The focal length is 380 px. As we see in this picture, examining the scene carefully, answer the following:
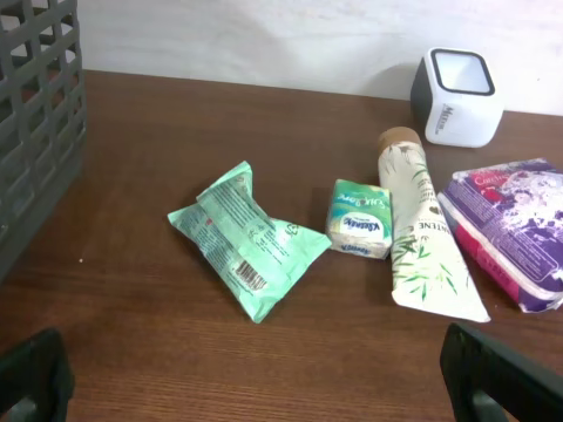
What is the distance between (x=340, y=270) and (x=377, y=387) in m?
0.10

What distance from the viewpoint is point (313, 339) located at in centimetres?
26.8

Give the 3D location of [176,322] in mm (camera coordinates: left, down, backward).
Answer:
(74, 79, -262)

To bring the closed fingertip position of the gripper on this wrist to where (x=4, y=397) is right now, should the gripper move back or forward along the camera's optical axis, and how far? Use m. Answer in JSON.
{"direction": "back", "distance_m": 0.026}

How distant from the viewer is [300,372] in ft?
0.82

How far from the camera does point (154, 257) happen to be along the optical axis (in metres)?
0.30

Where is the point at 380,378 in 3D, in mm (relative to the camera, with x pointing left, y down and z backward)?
(-65, 110, -253)

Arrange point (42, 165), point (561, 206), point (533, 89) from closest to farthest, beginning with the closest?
point (42, 165), point (561, 206), point (533, 89)

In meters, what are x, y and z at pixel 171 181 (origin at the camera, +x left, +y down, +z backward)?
(0.112, -0.031, -0.384)

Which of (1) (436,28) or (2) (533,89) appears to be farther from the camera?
(2) (533,89)

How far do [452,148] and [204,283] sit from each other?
37.9 cm

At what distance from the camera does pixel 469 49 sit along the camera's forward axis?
1.869 ft

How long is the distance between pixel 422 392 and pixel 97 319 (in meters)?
0.22

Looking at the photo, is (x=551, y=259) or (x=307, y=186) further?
(x=307, y=186)

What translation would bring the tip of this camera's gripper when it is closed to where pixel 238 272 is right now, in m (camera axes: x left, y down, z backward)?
(0.024, 0.011, -0.180)

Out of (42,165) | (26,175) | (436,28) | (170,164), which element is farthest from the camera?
(436,28)

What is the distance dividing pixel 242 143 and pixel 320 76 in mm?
215

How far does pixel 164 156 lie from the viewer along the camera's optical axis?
0.41 m

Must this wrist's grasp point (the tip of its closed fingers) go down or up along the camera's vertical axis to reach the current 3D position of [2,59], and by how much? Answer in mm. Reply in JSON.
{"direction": "up", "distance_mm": 124}

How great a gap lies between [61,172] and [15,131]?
0.263 feet

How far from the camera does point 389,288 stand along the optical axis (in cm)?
31.2

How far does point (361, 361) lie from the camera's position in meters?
0.26

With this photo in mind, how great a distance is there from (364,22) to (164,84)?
30.1cm

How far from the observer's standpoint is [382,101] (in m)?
0.60

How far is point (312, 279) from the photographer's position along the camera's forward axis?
31.0 centimetres

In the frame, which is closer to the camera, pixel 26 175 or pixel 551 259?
pixel 26 175

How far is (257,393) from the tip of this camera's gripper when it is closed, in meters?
0.16
